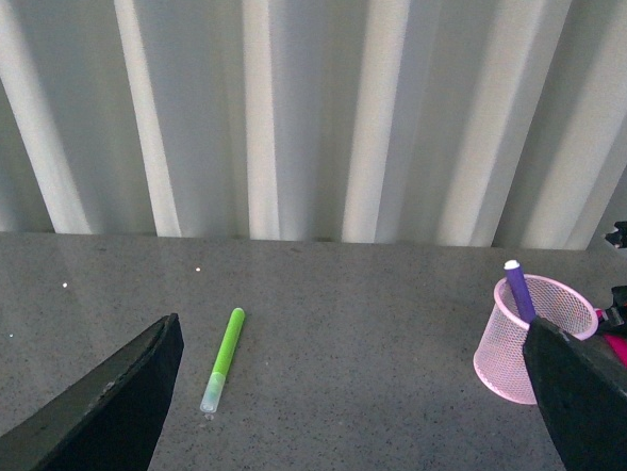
The camera's distance to the spot at pixel (557, 411) comes out to 8.7 centimeters.
From the lens, the spot at pixel (597, 244) is about 70.1 centimeters away.
Comparing how far the spot at pixel (386, 448) and the spot at pixel (336, 312) are from the camera, the nearer is the spot at pixel (386, 448).
The z-distance from the camera to the spot at pixel (502, 252) is 66.8 centimeters.
